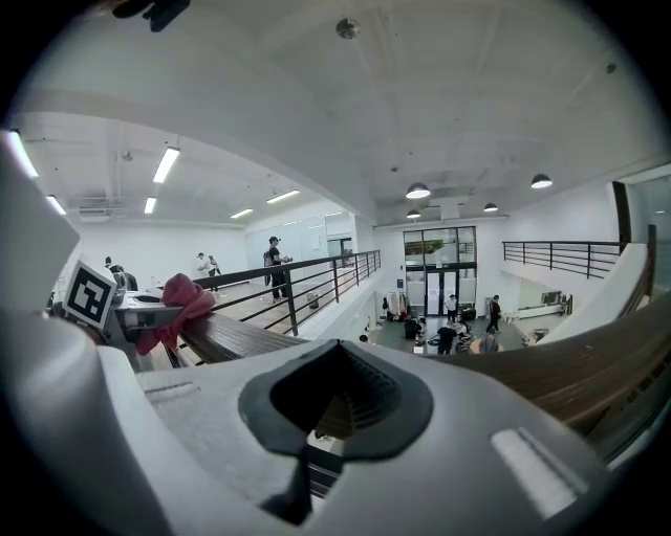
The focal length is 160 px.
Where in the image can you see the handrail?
(236,337)

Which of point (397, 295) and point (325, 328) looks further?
point (397, 295)

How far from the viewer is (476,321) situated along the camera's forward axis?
570.3cm

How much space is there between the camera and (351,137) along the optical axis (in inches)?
115.17

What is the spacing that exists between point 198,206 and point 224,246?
6.311 feet

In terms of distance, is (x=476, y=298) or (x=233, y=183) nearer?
(x=233, y=183)

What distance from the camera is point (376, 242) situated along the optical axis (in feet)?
23.990

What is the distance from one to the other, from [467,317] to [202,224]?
39.342 ft

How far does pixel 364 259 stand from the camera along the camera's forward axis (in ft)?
16.086

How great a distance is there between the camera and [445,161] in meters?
3.550

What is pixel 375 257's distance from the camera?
6725 millimetres

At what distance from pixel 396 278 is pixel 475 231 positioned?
4278mm

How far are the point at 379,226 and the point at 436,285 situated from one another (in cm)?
391.0

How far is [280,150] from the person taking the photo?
1422mm

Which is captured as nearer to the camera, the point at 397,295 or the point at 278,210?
the point at 278,210

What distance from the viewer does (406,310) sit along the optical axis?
6949 mm

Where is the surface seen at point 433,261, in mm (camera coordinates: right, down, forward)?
(4267, -173, 6766)

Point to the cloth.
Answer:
(180, 297)

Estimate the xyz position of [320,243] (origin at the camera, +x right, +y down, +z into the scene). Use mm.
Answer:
(-701, -702, 5066)
